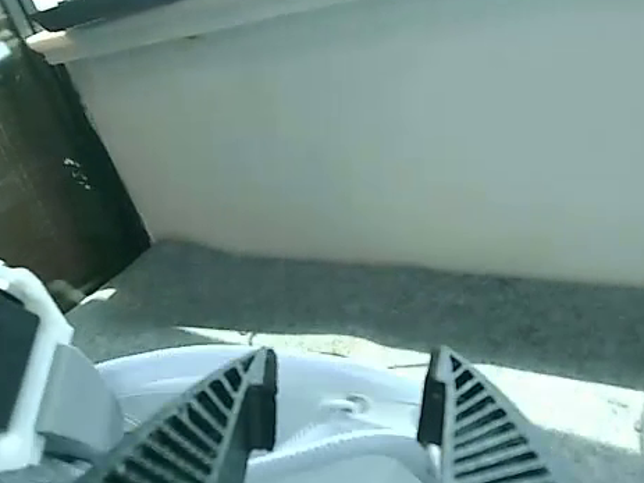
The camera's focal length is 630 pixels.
I need to know: is the spot at pixel (216, 215) over 0.4 m from the camera?
yep
Estimate how far the spot at pixel (111, 196) lies from the spot at pixel (596, 322) in the physical scene. Measure in meters. Round it. Reply in plain English.
I'd say 0.57 m.
Which is the more faraway one, the spot at pixel (596, 322) or the spot at pixel (111, 196)? Reply in plain English.
The spot at pixel (111, 196) is further.
State how much farther from the camera the spot at pixel (182, 151) is than the spot at pixel (569, 336). Measure in meters. Round it. Reply in plain English.
It's 0.23 m farther away.
